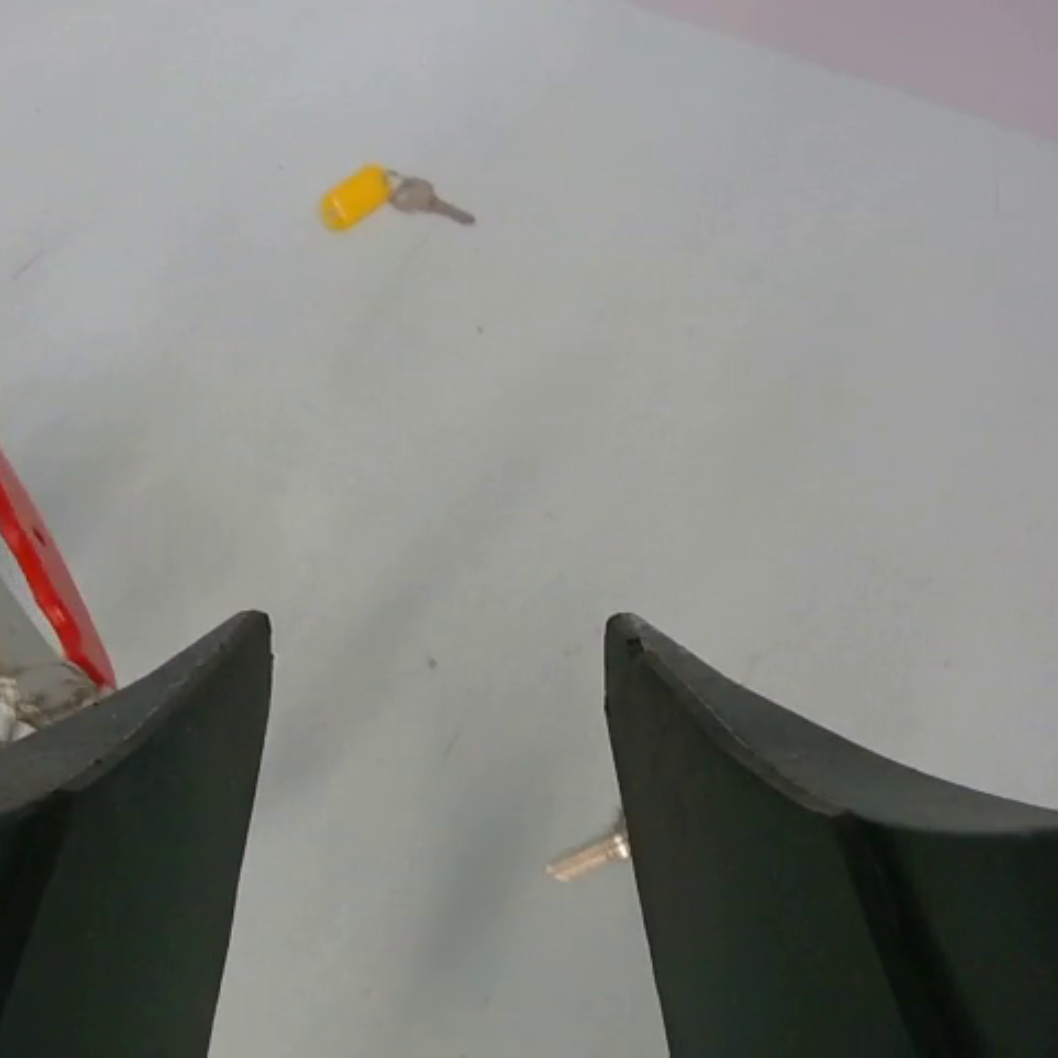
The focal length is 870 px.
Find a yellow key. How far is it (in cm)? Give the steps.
Location: (366, 188)
Opposite edges: (325, 220), (387, 175)
Apparent size = sqrt((387 - 325)^2 + (220 - 175)^2) = 77 px
True size: about 4.6 cm
Distance from the camera = focal length * true size / apparent size = 870 * 4.6 / 77 = 52.0 cm
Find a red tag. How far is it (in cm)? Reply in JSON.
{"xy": [27, 538], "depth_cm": 25.4}
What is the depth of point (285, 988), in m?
0.31
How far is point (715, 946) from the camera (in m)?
0.09
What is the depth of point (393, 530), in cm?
39.6
